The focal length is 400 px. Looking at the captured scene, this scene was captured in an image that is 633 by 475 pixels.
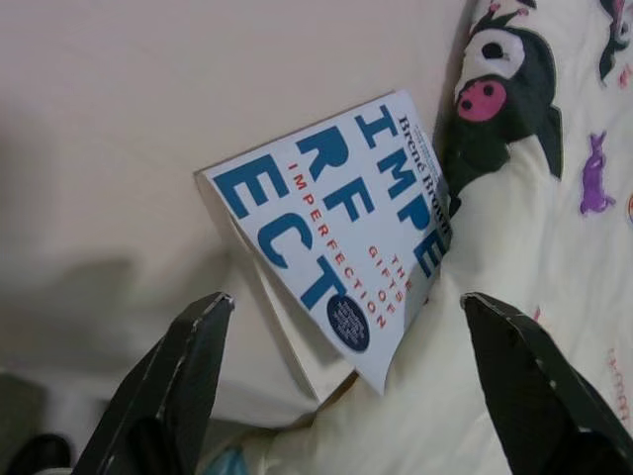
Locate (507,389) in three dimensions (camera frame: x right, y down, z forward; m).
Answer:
(0.041, 0.034, 0.087)

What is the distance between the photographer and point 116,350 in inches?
7.47

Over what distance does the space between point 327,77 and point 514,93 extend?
0.532 ft

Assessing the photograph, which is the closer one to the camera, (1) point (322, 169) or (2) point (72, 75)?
(2) point (72, 75)

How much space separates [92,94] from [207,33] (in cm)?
7.4

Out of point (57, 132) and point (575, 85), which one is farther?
point (575, 85)

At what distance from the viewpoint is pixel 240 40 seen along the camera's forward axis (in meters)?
0.235

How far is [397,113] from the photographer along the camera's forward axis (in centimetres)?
31.4

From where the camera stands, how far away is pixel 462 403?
228mm

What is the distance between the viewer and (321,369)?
225 mm

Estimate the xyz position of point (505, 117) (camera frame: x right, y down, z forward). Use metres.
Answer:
(0.152, -0.095, 0.323)

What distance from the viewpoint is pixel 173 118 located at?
0.206 meters

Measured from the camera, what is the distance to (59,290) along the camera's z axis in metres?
0.171

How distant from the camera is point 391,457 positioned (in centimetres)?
21.6

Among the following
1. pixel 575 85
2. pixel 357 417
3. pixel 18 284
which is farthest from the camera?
pixel 575 85

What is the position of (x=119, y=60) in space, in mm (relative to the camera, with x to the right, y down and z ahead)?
(-95, -83, 192)

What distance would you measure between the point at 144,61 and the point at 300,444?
0.741ft

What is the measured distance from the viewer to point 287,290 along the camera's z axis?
21.9 centimetres

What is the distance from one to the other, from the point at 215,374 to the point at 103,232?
0.373 ft

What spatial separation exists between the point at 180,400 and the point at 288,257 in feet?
0.488

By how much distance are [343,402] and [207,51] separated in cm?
21.2

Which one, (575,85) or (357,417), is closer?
(357,417)

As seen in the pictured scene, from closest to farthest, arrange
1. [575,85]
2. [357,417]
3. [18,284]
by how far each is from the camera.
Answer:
[18,284], [357,417], [575,85]
